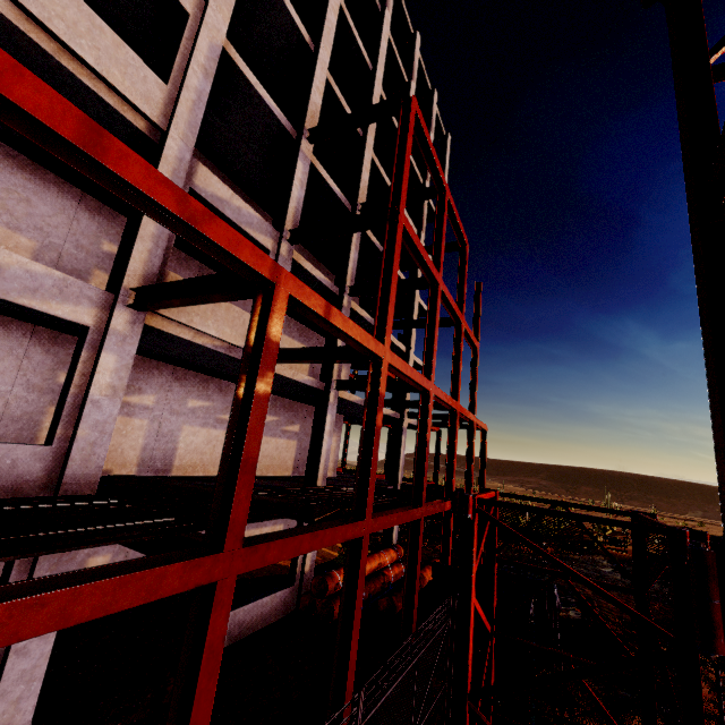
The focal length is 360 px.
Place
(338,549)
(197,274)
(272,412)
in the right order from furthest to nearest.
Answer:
1. (338,549)
2. (272,412)
3. (197,274)

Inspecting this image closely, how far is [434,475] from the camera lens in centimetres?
2697

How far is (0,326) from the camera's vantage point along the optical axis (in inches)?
342

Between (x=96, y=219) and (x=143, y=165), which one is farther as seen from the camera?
(x=96, y=219)

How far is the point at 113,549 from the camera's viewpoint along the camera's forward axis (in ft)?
35.7

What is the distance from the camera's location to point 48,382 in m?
9.49

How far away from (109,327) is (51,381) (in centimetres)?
437

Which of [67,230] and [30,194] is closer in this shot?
[30,194]

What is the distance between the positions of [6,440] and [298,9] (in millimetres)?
19411

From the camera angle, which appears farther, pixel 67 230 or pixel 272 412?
pixel 272 412

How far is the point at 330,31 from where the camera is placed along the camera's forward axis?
14.0 meters

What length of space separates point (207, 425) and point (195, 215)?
1124 centimetres

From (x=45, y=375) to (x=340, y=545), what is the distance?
16574 millimetres

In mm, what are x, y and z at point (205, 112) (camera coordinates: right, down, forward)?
(-5160, -8215, 11922)

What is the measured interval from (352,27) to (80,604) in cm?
2158

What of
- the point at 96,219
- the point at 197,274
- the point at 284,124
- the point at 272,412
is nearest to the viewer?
the point at 96,219

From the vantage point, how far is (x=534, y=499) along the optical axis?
6.88 metres

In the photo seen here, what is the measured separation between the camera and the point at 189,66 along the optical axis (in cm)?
855

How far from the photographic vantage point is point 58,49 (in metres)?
6.52

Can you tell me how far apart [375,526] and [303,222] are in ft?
45.8

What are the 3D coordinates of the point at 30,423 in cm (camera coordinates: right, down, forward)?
(-840, 153, 916)

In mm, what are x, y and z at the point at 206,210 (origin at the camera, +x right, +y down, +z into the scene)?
(-1865, -1824, 4340)

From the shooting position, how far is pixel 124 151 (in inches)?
138
